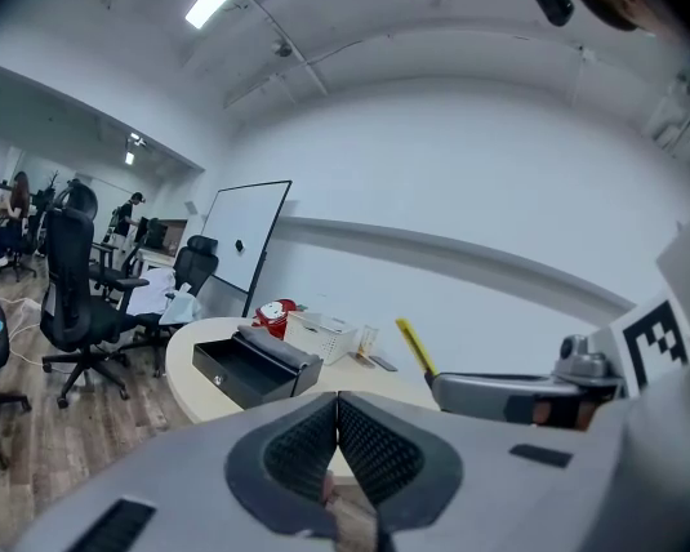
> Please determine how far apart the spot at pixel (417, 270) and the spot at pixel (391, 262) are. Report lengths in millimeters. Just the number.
162
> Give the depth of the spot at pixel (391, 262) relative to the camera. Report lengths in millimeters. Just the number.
1180
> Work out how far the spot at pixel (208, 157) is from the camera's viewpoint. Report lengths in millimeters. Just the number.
2220
